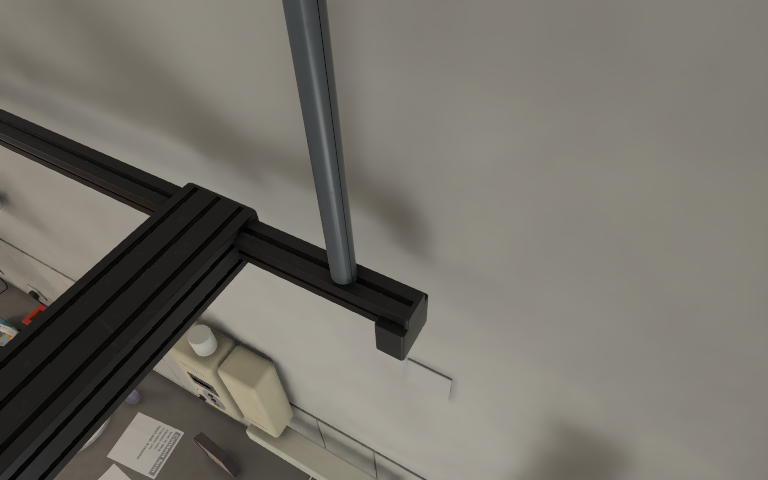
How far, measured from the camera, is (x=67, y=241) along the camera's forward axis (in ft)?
5.150

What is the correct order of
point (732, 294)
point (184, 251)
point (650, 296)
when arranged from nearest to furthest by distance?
point (732, 294)
point (650, 296)
point (184, 251)

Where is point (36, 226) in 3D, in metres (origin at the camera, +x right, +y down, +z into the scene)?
(-1.102, -0.043, 1.631)

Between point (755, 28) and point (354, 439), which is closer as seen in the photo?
point (755, 28)

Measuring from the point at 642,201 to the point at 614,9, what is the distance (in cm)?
17.7

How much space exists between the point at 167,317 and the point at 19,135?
467 millimetres

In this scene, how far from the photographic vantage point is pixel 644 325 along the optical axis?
0.577 m

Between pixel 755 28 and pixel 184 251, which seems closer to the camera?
pixel 755 28

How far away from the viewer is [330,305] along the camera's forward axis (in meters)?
0.952

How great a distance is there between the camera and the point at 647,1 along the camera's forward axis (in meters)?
0.355

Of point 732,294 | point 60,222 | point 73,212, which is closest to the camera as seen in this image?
point 732,294

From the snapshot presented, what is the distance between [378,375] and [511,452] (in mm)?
300

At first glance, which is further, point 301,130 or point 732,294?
point 301,130

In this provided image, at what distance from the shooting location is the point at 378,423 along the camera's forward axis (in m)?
1.295

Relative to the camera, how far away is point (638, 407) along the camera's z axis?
69.2 cm

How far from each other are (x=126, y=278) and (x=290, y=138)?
0.863 feet

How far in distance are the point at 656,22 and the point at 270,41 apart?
0.377m

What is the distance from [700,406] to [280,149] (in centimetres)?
61.9

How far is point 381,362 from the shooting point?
1018 millimetres

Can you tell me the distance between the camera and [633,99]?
0.407 meters

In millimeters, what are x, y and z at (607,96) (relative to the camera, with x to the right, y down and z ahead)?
(180, -116, 415)

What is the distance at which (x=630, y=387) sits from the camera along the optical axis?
0.670 meters

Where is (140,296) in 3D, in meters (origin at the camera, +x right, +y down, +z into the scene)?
(-0.285, 0.066, 0.603)
